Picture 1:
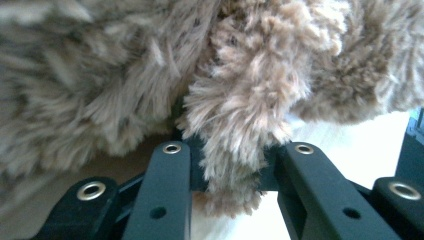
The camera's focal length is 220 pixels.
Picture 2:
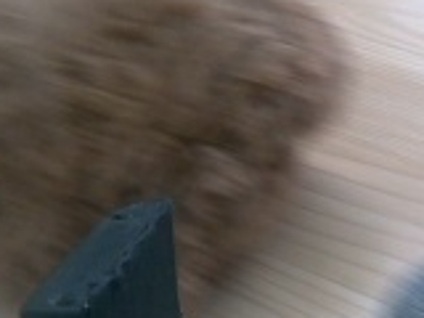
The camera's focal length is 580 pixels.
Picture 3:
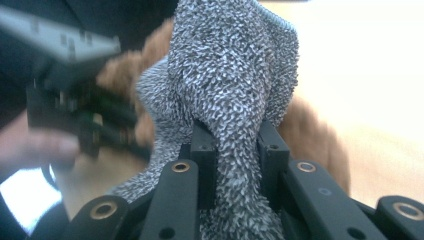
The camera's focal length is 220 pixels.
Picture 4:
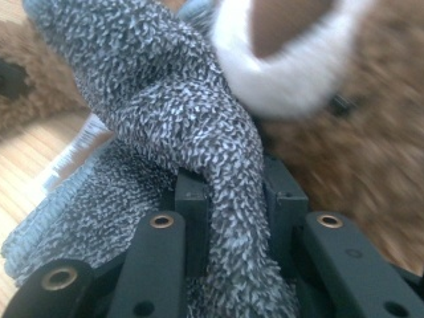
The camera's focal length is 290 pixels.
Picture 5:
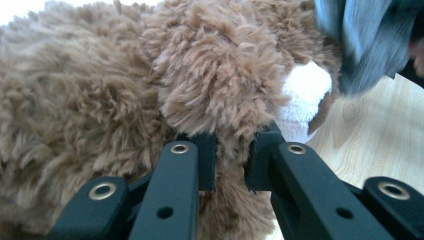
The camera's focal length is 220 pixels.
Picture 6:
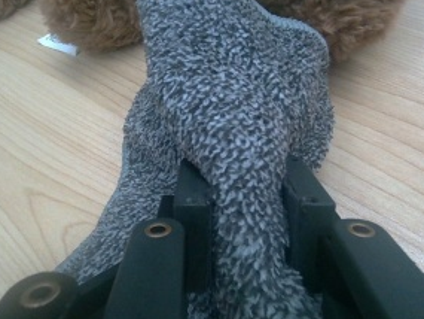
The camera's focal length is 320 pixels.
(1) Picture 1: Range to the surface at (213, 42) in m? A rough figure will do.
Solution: approximately 0.08 metres
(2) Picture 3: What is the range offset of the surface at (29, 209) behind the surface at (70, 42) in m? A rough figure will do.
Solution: approximately 0.10 metres
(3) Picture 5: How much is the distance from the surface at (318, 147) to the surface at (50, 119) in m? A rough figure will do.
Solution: approximately 0.24 metres
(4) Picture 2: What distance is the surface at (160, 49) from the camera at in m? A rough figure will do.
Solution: approximately 0.17 metres
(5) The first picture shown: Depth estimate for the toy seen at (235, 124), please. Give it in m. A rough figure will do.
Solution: approximately 0.08 metres
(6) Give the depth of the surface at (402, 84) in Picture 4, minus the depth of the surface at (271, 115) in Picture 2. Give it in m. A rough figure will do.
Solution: -0.09 metres
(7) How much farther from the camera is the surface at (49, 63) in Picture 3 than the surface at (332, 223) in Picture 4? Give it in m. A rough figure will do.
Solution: 0.10 metres
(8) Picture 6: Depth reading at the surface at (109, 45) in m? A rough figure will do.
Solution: approximately 0.19 metres
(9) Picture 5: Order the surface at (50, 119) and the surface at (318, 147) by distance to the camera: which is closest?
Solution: the surface at (50, 119)
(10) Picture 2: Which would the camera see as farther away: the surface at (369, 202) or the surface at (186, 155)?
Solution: the surface at (369, 202)
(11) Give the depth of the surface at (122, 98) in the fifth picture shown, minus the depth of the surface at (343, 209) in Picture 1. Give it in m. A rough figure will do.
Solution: 0.04 metres
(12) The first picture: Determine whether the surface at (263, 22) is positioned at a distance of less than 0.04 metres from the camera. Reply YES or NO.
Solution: NO
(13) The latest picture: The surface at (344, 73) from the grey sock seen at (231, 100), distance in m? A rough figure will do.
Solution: approximately 0.10 metres
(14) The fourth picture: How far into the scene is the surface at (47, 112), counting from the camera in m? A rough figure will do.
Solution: approximately 0.20 metres
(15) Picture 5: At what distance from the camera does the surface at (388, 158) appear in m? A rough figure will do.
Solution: approximately 0.25 metres
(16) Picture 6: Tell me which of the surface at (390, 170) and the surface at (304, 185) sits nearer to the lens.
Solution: the surface at (304, 185)
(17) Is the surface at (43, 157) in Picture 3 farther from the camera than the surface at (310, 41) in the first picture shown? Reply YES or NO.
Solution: YES
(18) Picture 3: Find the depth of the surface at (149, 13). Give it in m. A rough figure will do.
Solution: approximately 1.17 metres
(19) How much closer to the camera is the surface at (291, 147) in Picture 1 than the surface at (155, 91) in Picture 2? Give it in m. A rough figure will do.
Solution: 0.10 metres
